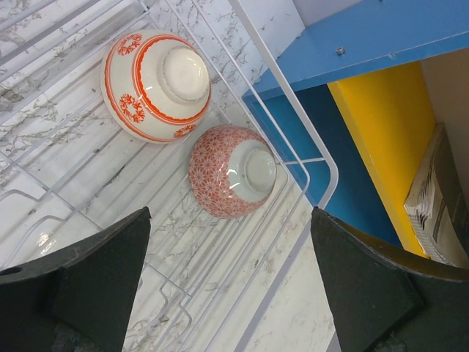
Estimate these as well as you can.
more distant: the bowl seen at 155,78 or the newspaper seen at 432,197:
the newspaper
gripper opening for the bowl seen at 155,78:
3.8 in
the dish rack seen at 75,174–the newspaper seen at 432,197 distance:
17.6 in
